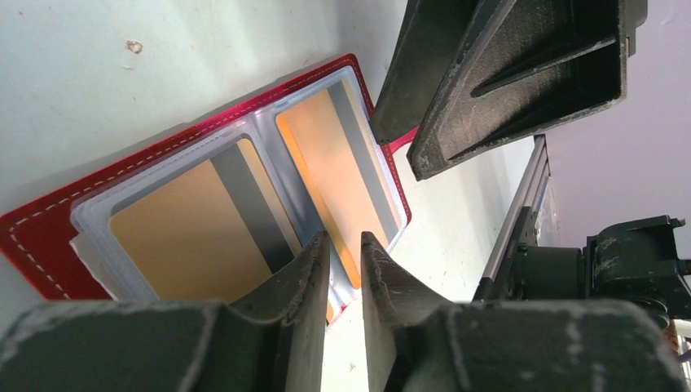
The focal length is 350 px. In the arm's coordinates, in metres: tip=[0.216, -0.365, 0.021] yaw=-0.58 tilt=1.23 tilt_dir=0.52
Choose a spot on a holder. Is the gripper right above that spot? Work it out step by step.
Holder: at (37, 236)
Going straight down, the gripper lands at: (314, 239)
Error right in the picture ≈ -0.099 m
Error up in the picture ≈ 0.001 m
Picture right, in the arm's axes = (cos(yaw), sin(yaw)) = (cos(-0.58), sin(-0.58)) = (0.836, -0.548)
Picture up, in the arm's axes = (-sin(yaw), cos(yaw)) = (0.548, 0.836)
Move = error right · picture right + error up · picture up = -0.099 · (0.836, -0.548) + 0.001 · (0.548, 0.836) = (-0.082, 0.055) m
New position = tip + move = (0.216, -0.365) + (-0.082, 0.055) = (0.134, -0.310) m
Length of the move = √((-0.082)² + 0.055²) = 0.099 m
Lined up (within 0.02 m)? 0.099 ≥ 0.02, so no
